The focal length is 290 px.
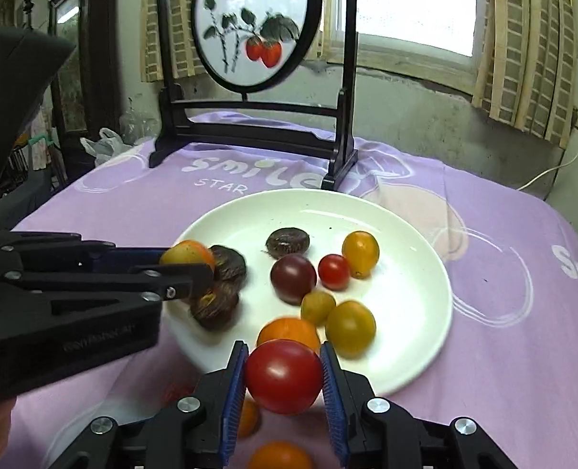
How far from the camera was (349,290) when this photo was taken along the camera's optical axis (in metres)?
0.260

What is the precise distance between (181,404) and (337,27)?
1.143 meters

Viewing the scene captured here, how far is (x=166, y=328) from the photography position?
0.227 m

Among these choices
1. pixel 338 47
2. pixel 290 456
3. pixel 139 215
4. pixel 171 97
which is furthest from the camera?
pixel 338 47

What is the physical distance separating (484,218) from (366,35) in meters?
0.837

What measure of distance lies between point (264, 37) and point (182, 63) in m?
0.861

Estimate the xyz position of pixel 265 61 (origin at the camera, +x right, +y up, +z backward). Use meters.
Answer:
(-0.032, 0.256, -0.376)

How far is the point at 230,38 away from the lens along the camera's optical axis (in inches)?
15.75

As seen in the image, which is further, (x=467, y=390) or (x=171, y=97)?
(x=171, y=97)

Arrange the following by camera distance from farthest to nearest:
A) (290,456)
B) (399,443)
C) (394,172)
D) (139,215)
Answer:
(394,172)
(139,215)
(290,456)
(399,443)

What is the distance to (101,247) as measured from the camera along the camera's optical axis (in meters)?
0.138

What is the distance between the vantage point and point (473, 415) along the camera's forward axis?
0.157m

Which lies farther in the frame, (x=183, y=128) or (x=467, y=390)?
(x=183, y=128)

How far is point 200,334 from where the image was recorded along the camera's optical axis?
0.211 metres

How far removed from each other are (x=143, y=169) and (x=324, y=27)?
82.5 centimetres

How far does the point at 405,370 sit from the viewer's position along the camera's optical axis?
0.168 metres

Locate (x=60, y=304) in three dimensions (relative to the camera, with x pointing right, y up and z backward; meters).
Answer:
(-0.065, -0.017, -0.064)

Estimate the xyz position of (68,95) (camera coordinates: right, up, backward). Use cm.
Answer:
(-122.5, 85.2, -118.5)

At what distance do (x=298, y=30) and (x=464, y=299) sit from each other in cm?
36.7

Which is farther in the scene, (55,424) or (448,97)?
(448,97)

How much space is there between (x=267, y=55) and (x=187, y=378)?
41.2 cm

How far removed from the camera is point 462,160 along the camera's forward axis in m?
0.891

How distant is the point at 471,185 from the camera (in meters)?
0.423
